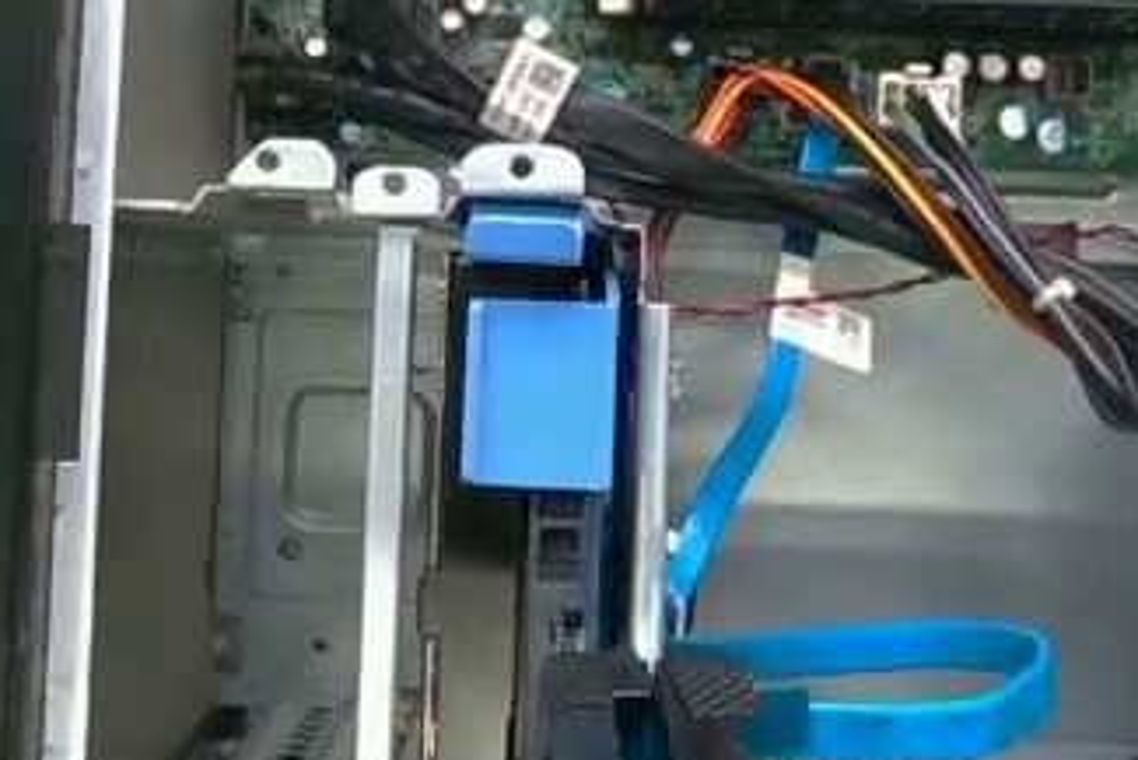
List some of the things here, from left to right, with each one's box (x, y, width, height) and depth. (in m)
silver metal bracket: [228, 140, 112, 53], 0.198 m
silver metal bracket: [350, 165, 98, 56], 0.196 m
silver metal bracket: [455, 144, 130, 59], 0.195 m
blue plastic latch: [462, 280, 158, 214], 0.195 m
blue plastic latch: [462, 203, 126, 67], 0.192 m

